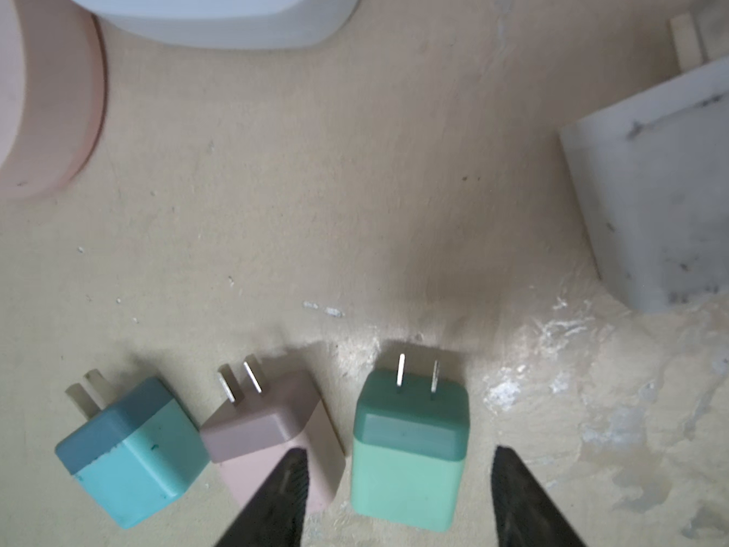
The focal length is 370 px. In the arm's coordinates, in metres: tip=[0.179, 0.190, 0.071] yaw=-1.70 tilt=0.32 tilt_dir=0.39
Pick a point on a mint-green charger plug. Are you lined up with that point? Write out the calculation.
Mint-green charger plug: at (411, 453)
Going straight down, the gripper lands at: (416, 388)
Offset right in the picture ≈ -0.001 m
Offset up in the picture ≈ -0.017 m
Picture right, in the arm's axes = (cos(yaw), sin(yaw)) = (cos(-1.70), sin(-1.70)) = (-0.129, -0.992)
Picture up, in the arm's axes = (-sin(yaw), cos(yaw)) = (0.992, -0.129)
Move = offset right * picture right + offset up * picture up = -0.001 * (-0.129, -0.992) + (-0.017) * (0.992, -0.129) = (-0.017, 0.003) m
New position = tip + move = (0.179, 0.190) + (-0.017, 0.003) = (0.162, 0.193) m
Distance to move = sqrt((-0.017)^2 + 0.003^2) = 0.017 m
Lined up (within 0.02 m)? 0.017 < 0.02, so yes
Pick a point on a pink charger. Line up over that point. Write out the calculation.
Pink charger: at (269, 429)
Going straight down, the gripper lands at: (416, 388)
Offset right in the picture ≈ -0.053 m
Offset up in the picture ≈ -0.013 m
Picture right, in the arm's axes = (cos(yaw), sin(yaw)) = (cos(-1.70), sin(-1.70)) = (-0.129, -0.992)
Picture up, in the arm's axes = (-sin(yaw), cos(yaw)) = (0.992, -0.129)
Move = offset right * picture right + offset up * picture up = -0.053 * (-0.129, -0.992) + (-0.013) * (0.992, -0.129) = (-0.006, 0.054) m
New position = tip + move = (0.179, 0.190) + (-0.006, 0.054) = (0.173, 0.244) m
Distance to move = sqrt((-0.006)^2 + 0.054^2) = 0.054 m
Already lined up (within 0.02 m)? 0.054 >= 0.02, so no
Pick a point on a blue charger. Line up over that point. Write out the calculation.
Blue charger: at (133, 453)
Going straight down, the gripper lands at: (416, 388)
Offset right in the picture ≈ -0.112 m
Offset up in the picture ≈ -0.030 m
Picture right, in the arm's axes = (cos(yaw), sin(yaw)) = (cos(-1.70), sin(-1.70)) = (-0.129, -0.992)
Picture up, in the arm's axes = (-sin(yaw), cos(yaw)) = (0.992, -0.129)
Move = offset right * picture right + offset up * picture up = -0.112 * (-0.129, -0.992) + (-0.030) * (0.992, -0.129) = (-0.015, 0.115) m
New position = tip + move = (0.179, 0.190) + (-0.015, 0.115) = (0.164, 0.305) m
Distance to move = sqrt((-0.015)^2 + 0.115^2) = 0.116 m
Already lined up (within 0.02 m)? 0.116 >= 0.02, so no
